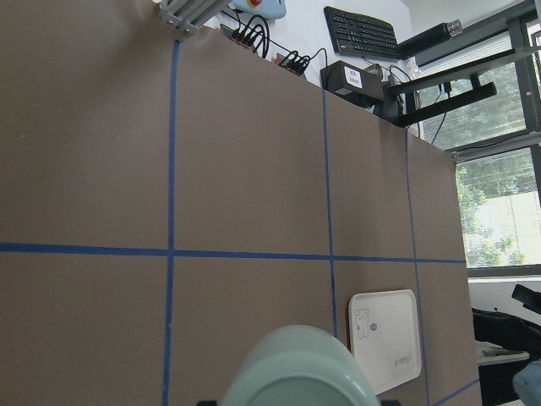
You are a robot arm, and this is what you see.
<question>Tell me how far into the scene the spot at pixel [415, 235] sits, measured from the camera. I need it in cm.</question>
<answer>~114.9 centimetres</answer>
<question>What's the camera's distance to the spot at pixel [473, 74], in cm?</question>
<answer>~108.9 centimetres</answer>
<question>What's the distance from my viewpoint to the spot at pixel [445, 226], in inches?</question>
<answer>~51.8 inches</answer>
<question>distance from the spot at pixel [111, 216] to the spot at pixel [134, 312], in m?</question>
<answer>~0.133 metres</answer>
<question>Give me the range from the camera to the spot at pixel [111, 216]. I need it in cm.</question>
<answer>~52.5 centimetres</answer>
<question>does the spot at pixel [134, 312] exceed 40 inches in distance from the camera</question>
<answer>no</answer>
